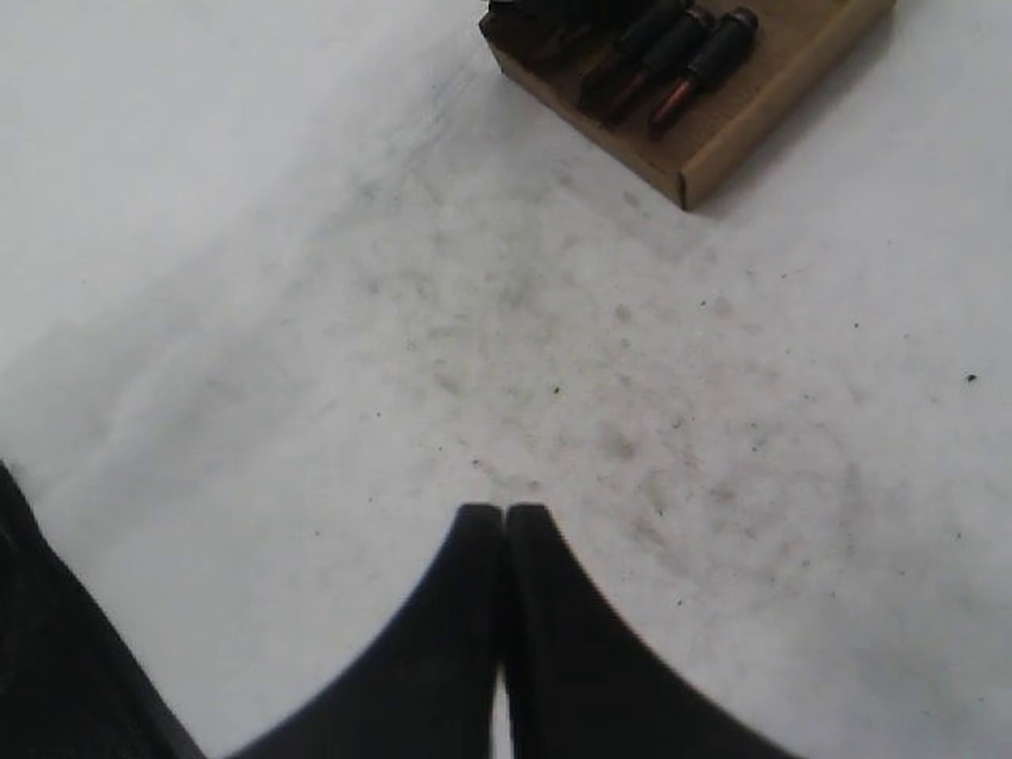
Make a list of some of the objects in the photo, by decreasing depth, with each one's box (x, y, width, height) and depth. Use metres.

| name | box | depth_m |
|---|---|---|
| black fabric | [0, 465, 202, 294] | 0.419 |
| black screwdriver | [606, 6, 110, 117] | 0.405 |
| brown cardboard box | [481, 0, 414, 210] | 0.401 |
| black screwdriver | [648, 8, 111, 128] | 0.400 |

